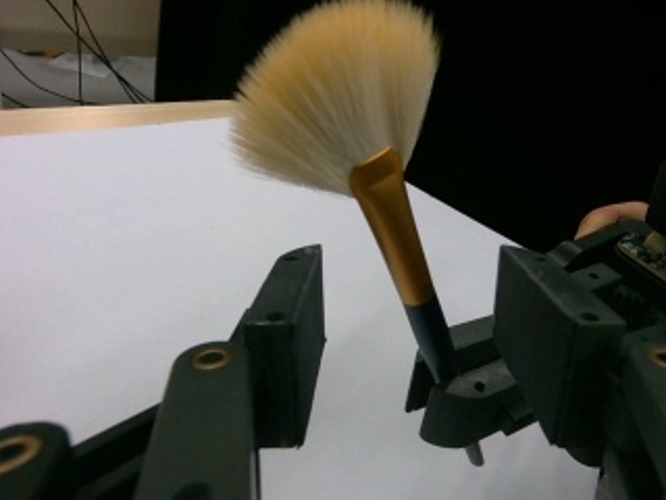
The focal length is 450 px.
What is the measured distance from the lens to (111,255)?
311 millimetres

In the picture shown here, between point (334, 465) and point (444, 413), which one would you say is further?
point (334, 465)

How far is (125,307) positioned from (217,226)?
0.112m

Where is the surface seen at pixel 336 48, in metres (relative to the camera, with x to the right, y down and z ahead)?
(0.000, -0.024, 0.055)

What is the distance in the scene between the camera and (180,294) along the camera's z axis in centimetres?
29.8

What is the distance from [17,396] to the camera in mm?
216

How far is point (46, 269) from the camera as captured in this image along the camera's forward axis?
285mm

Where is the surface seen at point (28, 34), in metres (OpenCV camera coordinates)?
(-0.895, -0.637, 1.415)

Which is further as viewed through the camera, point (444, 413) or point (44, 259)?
point (44, 259)

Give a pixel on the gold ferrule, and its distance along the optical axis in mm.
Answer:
(392, 223), 75 mm

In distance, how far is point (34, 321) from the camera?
0.252 metres

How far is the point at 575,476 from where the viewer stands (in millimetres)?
257

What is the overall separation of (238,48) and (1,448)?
133.3 centimetres

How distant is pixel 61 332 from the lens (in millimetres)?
251

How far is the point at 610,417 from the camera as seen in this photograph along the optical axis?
6.7 cm

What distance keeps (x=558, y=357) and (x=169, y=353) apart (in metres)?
0.229

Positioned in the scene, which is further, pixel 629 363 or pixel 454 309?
pixel 454 309

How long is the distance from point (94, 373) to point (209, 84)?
50.44 inches
